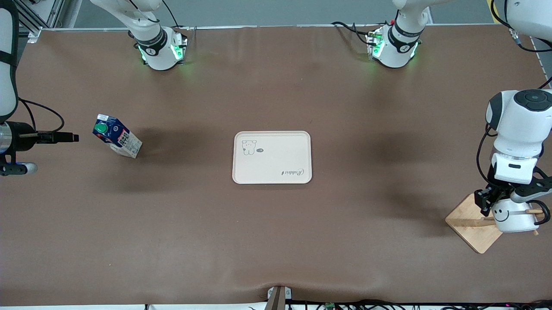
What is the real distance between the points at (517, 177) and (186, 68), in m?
1.223
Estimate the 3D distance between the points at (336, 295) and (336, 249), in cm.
14.6
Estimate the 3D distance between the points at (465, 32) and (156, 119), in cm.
146.8
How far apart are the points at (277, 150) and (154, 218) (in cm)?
52.9
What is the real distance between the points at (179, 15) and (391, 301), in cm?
256.5
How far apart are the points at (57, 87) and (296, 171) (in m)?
1.126
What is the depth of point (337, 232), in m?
1.025
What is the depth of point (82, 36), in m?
1.364
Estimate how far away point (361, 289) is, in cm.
94.5
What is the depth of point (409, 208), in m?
1.048
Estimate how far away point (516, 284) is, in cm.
94.7
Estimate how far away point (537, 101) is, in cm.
58.6
